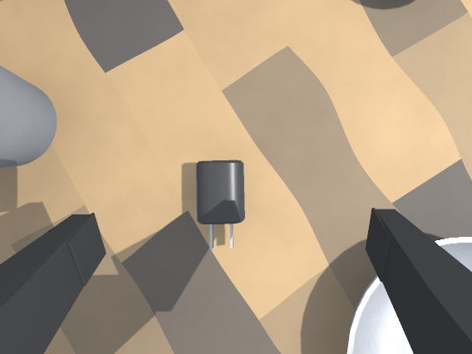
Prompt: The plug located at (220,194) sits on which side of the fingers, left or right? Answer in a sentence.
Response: To grasp the plug located at (220,194), the jaws have to slide left.

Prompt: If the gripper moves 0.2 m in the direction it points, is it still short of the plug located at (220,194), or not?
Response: No.

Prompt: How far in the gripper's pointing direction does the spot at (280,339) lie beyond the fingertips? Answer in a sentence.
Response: In the gripper's forward direction, the gap from the tips to the spot at (280,339) measures 1.9 in.

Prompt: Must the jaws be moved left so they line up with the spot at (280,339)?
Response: No.

